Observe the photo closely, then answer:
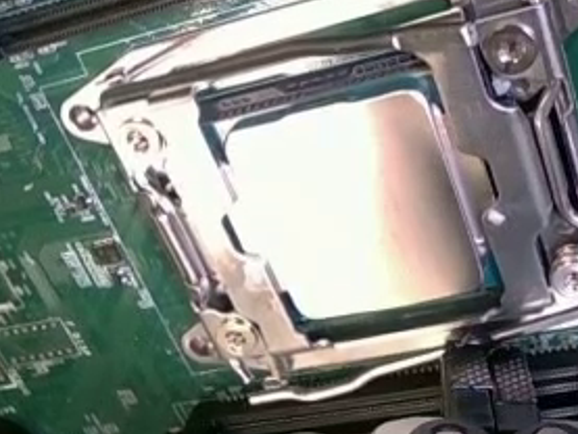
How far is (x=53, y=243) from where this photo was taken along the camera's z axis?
182 mm

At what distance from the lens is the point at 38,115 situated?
166mm

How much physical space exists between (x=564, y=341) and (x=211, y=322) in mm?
72

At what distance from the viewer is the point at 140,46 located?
5.91 inches

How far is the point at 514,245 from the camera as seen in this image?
0.144 meters

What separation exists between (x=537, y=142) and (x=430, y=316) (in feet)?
0.137

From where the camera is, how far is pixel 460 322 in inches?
6.28

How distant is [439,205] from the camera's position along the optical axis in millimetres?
144

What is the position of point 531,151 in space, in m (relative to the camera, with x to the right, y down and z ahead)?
(0.041, -0.011, 0.136)

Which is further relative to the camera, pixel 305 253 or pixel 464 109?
pixel 305 253

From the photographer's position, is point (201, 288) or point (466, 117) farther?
point (201, 288)

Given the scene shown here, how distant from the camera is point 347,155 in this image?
5.66 inches

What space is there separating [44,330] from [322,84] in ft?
0.312

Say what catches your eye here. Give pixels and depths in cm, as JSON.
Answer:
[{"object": "chip", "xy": [353, 201], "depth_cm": 14.8}, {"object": "green board", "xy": [21, 301], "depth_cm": 19.4}]

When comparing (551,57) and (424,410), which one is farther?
(424,410)

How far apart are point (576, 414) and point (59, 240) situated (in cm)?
11.2

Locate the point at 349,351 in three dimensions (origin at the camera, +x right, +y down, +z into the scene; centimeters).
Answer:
(1.3, 2.8, 17.4)

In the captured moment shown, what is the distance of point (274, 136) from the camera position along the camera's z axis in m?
0.146
